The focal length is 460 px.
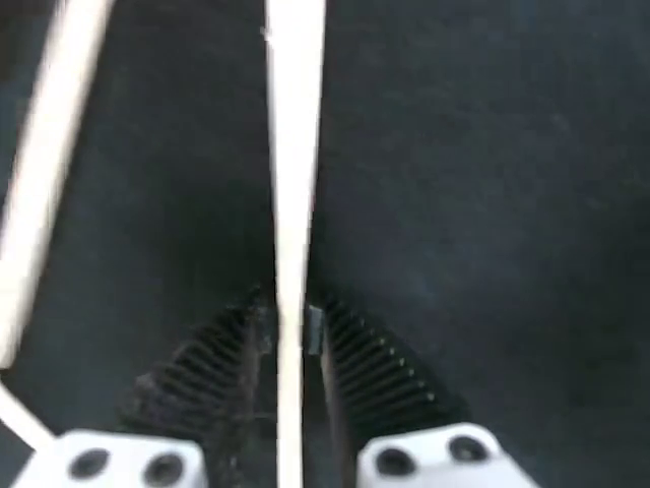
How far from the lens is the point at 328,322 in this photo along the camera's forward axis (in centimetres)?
11.3

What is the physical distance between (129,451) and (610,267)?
0.357ft

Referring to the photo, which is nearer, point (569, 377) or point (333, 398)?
point (333, 398)

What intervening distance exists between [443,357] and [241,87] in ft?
0.28

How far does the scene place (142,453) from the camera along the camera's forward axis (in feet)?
0.24

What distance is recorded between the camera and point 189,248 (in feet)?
0.37

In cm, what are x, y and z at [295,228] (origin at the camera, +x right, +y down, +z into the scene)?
(-0.6, -0.2, 11.2)

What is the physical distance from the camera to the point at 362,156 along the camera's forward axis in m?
0.10

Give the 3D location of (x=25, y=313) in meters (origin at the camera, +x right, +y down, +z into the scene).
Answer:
(-0.081, 0.021, 0.129)

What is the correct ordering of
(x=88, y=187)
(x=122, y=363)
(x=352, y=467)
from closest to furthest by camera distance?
1. (x=352, y=467)
2. (x=88, y=187)
3. (x=122, y=363)

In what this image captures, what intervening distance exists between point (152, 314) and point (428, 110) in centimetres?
8.6

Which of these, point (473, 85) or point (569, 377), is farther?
point (569, 377)

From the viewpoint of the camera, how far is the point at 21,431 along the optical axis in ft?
0.50

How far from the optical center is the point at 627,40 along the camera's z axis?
8.6 centimetres

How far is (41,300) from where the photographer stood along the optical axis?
0.13 meters

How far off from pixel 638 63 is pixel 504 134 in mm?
27

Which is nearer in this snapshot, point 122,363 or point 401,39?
point 401,39

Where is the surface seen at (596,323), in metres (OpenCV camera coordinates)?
(0.070, 0.022, 0.117)

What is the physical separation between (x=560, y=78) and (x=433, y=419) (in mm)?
70

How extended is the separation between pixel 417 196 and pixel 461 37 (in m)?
0.03

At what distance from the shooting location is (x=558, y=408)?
0.13 m

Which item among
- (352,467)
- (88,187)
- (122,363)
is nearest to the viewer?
(352,467)

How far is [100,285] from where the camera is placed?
0.12m
